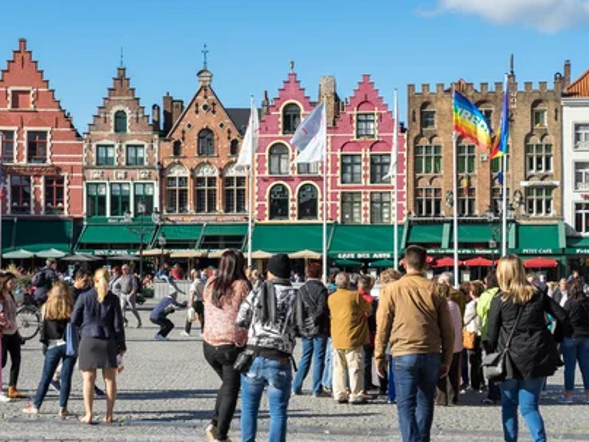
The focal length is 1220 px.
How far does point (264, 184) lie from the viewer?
197 feet

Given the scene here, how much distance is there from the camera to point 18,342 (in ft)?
47.1

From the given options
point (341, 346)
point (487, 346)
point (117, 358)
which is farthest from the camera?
point (341, 346)

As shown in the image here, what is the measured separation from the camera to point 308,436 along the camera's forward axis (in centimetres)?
1139

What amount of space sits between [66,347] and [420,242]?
47.3 metres

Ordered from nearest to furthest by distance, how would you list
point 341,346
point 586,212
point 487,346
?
1. point 487,346
2. point 341,346
3. point 586,212

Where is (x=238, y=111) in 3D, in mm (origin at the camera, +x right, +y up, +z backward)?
(-2975, 5794, -64827)

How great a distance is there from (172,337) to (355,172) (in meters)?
34.8

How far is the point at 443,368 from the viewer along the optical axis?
9.69 m

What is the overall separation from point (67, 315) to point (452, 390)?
4.54m

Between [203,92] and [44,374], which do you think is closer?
[44,374]

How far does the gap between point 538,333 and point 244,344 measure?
248 cm

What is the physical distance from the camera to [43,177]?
6080cm

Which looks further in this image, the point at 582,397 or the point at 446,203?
the point at 446,203

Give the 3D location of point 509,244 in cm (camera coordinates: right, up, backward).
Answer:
(1009, -109, -5742)

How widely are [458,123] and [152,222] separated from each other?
2524 cm

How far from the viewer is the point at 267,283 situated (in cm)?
964

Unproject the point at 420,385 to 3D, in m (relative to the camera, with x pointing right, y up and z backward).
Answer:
(0.98, -1.28, -9.47)

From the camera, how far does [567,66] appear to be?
60.9 meters

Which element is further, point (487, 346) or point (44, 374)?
point (44, 374)

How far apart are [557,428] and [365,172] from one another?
48303 millimetres

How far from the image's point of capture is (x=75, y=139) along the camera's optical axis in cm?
6137

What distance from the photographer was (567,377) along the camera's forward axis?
48.1 feet
